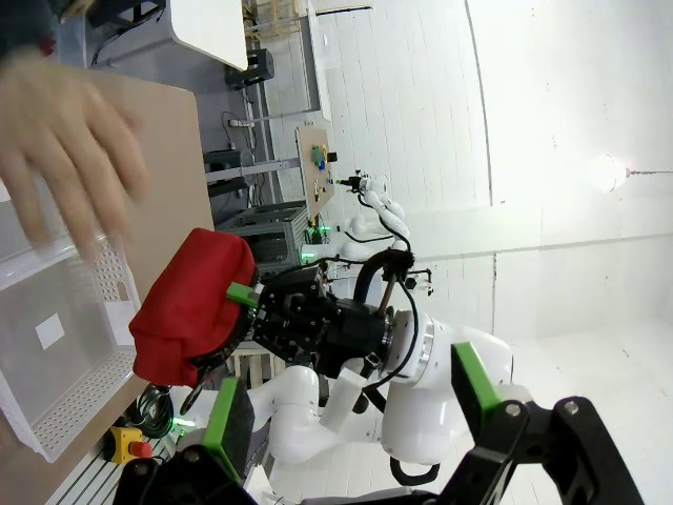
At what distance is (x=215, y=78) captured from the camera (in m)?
3.049

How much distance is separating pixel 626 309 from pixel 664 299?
2.338 feet

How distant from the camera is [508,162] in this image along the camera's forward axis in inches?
153.55

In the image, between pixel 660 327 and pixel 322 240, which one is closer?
pixel 322 240

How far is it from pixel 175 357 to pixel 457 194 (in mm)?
4166

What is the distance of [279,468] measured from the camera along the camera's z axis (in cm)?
283.3

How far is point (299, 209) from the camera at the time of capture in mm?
2927

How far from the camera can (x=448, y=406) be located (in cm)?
44.7

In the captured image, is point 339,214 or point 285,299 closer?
point 285,299

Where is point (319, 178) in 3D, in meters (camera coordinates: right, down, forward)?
(-0.127, -0.564, 2.651)

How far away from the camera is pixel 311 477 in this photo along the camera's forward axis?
2687 mm

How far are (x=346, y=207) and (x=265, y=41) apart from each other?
7.401 feet

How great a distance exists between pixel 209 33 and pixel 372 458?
9.833 feet

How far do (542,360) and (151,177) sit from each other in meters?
4.387

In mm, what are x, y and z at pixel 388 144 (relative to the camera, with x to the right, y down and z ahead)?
(567, -1255, 4071)

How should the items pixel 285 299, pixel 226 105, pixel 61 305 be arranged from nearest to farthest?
pixel 285 299 < pixel 61 305 < pixel 226 105

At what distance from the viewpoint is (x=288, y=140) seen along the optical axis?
4278 mm

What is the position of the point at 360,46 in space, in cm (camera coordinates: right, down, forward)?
(25.3, -233.0, 376.7)

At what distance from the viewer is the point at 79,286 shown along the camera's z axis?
19.63 inches

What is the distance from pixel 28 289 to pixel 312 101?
331.1cm

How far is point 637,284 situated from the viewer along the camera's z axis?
3.925m

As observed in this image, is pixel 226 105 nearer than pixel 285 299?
No

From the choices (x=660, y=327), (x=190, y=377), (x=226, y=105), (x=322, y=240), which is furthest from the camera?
(x=660, y=327)
